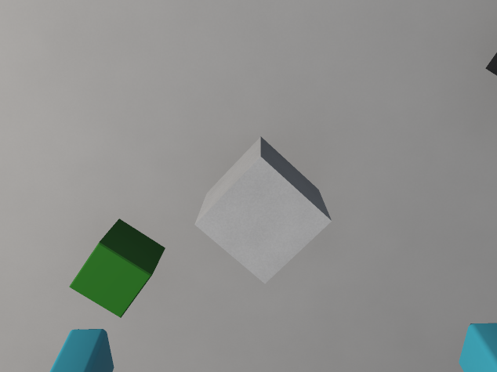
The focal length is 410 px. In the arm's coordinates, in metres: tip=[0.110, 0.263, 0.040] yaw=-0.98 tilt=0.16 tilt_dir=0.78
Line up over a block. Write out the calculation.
Block: pixel (118, 268)
Spot straight below the gripper: (279, 256)
Offset right in the picture ≈ -0.071 m
Offset up in the picture ≈ -0.011 m
Picture right, in the arm's axes = (cos(yaw), sin(yaw)) = (cos(-0.98), sin(-0.98)) = (0.557, -0.830)
Picture up, in the arm's axes = (-sin(yaw), cos(yaw)) = (0.830, 0.557)
Move = offset right × picture right + offset up × picture up = -0.071 × (0.557, -0.830) + (-0.011) × (0.830, 0.557) = (-0.049, 0.053) m
Goal = tip + move = (0.110, 0.263) + (-0.049, 0.053) = (0.061, 0.316) m
Length of the move = √((-0.049)² + 0.053²) = 0.072 m
Lined up already (within 0.02 m)? 0.072 ≥ 0.02, so no
